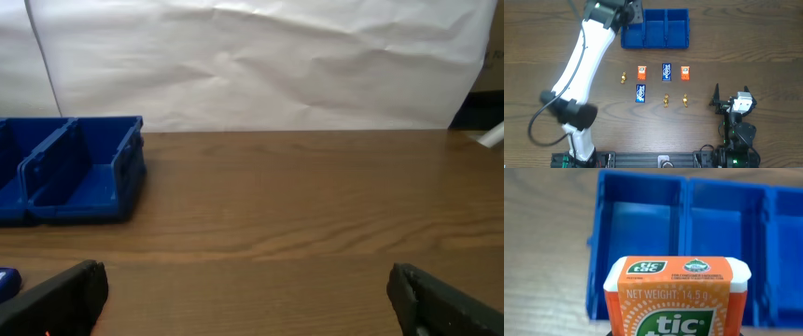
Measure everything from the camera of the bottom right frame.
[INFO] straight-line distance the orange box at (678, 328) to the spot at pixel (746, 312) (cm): 28.8
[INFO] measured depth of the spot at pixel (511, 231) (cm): 37.0
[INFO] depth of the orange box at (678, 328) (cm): 7.0
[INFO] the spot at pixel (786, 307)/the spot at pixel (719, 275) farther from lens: spot at pixel (786, 307)
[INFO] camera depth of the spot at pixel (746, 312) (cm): 33.1
